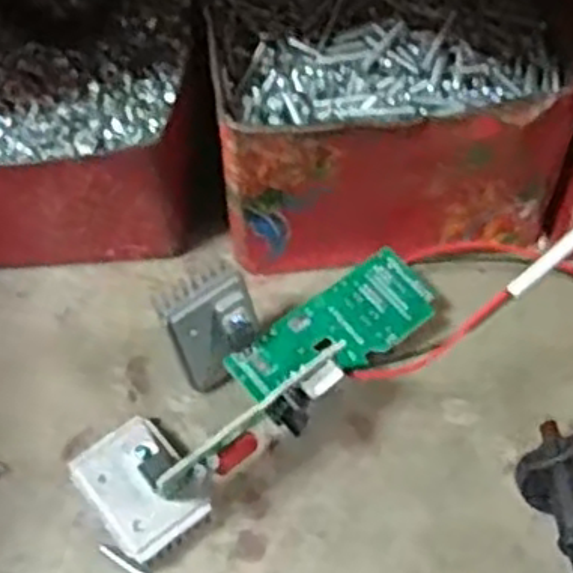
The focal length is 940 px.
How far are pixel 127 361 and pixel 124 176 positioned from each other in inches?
2.82

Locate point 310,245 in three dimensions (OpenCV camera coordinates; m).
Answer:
(0.009, -0.016, 0.372)

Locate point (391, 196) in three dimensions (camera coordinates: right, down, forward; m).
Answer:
(0.039, -0.033, 0.347)

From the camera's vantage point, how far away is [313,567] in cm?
31.6

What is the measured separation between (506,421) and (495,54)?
0.452 feet

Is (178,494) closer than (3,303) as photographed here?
Yes

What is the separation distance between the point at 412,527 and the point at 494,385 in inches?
2.53

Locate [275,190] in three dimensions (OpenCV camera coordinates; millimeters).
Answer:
(-4, -35, 337)

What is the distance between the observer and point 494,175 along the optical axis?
1.123 ft

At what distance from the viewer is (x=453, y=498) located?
327 mm

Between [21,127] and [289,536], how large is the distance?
184 mm

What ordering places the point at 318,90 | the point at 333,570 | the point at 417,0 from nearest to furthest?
the point at 333,570 < the point at 318,90 < the point at 417,0

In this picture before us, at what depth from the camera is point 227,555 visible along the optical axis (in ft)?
1.046

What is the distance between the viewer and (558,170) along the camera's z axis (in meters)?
0.350

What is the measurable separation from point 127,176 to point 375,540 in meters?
0.157

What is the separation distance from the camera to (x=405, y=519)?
1.060 feet

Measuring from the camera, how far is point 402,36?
36.0 cm

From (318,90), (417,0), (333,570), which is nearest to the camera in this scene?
(333,570)

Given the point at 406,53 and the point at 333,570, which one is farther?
the point at 406,53

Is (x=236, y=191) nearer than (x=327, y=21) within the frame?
Yes

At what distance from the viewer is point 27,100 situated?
0.373 meters

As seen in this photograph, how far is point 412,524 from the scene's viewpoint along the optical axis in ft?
1.057

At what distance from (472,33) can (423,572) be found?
0.200m
